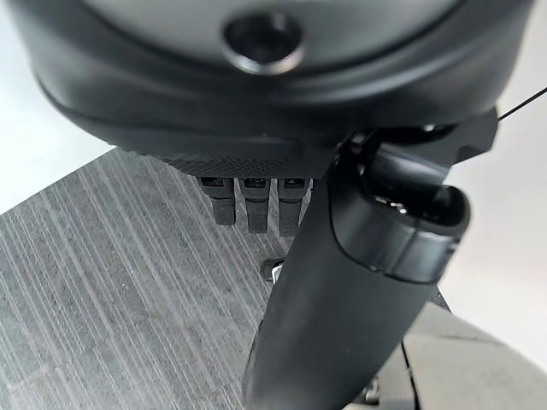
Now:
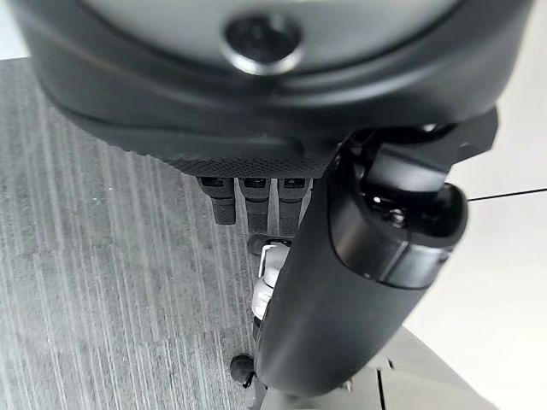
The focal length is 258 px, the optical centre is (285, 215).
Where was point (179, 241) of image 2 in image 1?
[201, 294]
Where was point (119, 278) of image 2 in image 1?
[164, 345]
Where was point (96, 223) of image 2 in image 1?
[130, 304]
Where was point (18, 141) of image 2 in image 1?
[51, 261]
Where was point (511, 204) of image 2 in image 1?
hidden
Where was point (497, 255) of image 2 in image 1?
[485, 203]
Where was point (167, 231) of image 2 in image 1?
[189, 290]
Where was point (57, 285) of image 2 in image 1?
[119, 367]
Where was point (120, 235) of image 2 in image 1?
[153, 307]
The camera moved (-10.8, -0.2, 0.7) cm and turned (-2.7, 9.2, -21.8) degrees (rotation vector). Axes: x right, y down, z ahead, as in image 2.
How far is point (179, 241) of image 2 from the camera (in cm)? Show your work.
Match in image 1: (201, 294)
Lens distortion: small
Corrected for the turn = (201, 294) rotated by (2.7, -9.2, 21.8) degrees = (131, 239)
Disparity in x = 131 - 179 = -48 px
Pixels from centre = 131 - 285 = -154 px
Depth = (focal length * move right - pixels from centre * move ahead) / disparity = (258 * (-10.8) - (-154) * 0.7) / (-48) = (-2786.4 - (-107.8)) / (-48) = -2678.6 / (-48) = 55.8 cm
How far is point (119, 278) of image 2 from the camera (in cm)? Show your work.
Match in image 1: (164, 345)
Lens distortion: small
Corrected for the turn = (164, 345) rotated by (2.7, -9.2, 21.8) degrees = (70, 277)
Disparity in x = 70 - 119 = -49 px
Pixels from centre = 70 - 285 = -215 px
Depth = (focal length * move right - pixels from centre * move ahead) / disparity = (258 * (-10.8) - (-215) * 0.7) / (-49) = (-2786.4 - (-150.5)) / (-49) = -2635.9 / (-49) = 53.8 cm
